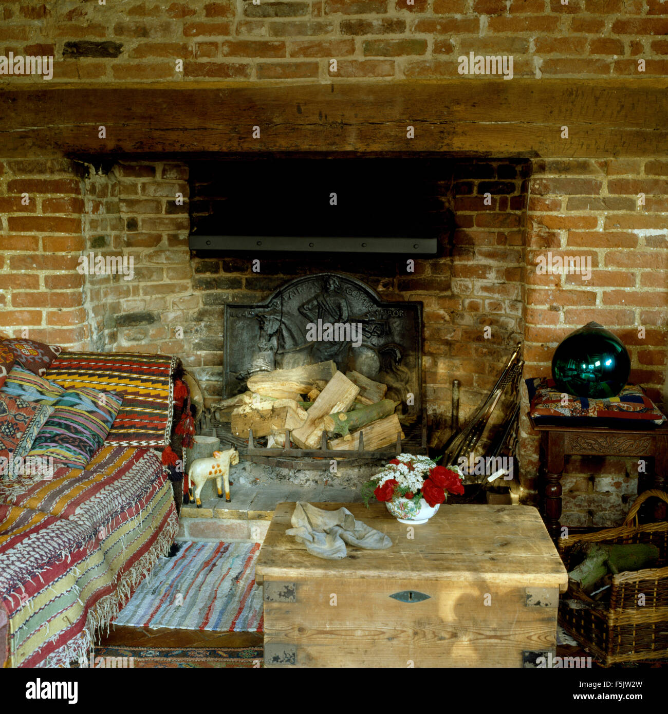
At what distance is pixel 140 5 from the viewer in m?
2.90

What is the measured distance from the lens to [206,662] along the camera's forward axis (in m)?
2.32

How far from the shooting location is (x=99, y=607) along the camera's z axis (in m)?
2.33

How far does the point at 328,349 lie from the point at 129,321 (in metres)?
1.11

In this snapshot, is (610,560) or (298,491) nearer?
(610,560)

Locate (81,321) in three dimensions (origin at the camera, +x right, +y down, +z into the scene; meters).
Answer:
(-1.25, -0.17, 3.37)

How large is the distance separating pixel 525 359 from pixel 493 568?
1315mm

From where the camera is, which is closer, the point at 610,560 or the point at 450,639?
the point at 450,639

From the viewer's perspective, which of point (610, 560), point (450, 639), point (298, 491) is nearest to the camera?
point (450, 639)

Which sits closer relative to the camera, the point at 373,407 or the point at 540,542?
the point at 540,542

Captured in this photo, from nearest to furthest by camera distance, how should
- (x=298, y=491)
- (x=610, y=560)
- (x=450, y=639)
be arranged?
(x=450, y=639)
(x=610, y=560)
(x=298, y=491)

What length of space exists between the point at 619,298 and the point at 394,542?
5.15ft

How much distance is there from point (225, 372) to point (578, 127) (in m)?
2.17

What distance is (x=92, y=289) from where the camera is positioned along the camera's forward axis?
3.46m

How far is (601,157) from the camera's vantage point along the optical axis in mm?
2885

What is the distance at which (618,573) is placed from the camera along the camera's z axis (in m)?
2.43

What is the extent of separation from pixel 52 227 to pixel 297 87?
1.34m

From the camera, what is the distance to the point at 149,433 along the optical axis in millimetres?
2998

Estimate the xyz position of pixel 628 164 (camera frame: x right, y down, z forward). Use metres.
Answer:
(1.25, -0.82, 2.89)

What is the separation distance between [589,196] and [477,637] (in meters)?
1.89

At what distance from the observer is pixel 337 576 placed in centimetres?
200

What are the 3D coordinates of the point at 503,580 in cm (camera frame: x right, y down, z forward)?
(50, 65, 199)

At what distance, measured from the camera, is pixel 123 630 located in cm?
252
